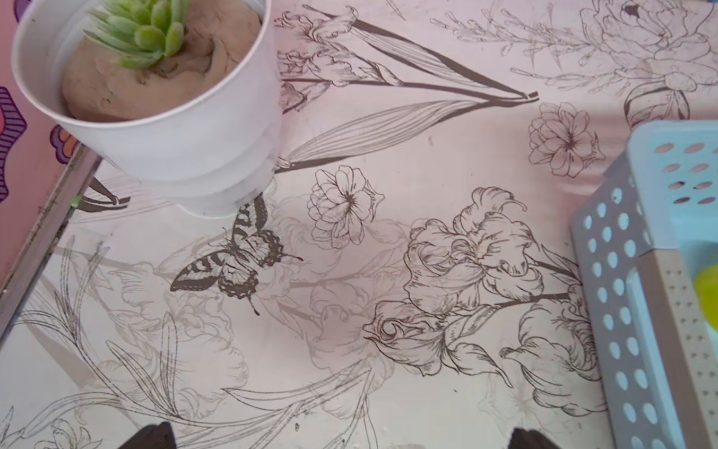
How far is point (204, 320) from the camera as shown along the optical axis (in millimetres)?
231

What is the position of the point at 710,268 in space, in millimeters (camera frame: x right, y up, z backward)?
(220, -27, -234)

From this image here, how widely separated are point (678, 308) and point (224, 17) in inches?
10.41

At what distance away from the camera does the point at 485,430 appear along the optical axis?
20.4cm

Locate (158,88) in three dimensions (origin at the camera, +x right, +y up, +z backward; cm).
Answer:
(-10.7, 6.7, -18.9)

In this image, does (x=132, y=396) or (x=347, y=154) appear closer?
(x=132, y=396)

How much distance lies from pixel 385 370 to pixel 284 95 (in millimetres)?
225

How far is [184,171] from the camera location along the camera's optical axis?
0.625 feet

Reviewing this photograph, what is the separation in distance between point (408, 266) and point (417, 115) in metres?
0.122

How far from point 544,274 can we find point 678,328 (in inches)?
3.71

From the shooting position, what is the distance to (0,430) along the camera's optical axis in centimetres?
20.4

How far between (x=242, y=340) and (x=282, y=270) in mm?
50

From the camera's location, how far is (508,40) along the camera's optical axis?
13.00 inches

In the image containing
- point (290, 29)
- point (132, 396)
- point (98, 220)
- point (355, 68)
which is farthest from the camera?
point (290, 29)

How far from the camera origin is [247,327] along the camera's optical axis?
0.229 meters

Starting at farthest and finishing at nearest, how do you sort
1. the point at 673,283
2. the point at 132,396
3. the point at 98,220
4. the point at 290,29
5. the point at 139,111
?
the point at 290,29
the point at 98,220
the point at 132,396
the point at 139,111
the point at 673,283

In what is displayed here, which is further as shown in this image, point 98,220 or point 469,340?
point 98,220

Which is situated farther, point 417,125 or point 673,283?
point 417,125

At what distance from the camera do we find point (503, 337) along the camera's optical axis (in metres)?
0.225

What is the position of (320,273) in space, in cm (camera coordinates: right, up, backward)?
(-2.7, -3.2, -24.4)

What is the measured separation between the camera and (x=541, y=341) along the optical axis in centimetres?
22.4

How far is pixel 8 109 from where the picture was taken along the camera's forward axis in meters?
0.285

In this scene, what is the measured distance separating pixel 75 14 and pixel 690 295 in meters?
0.335
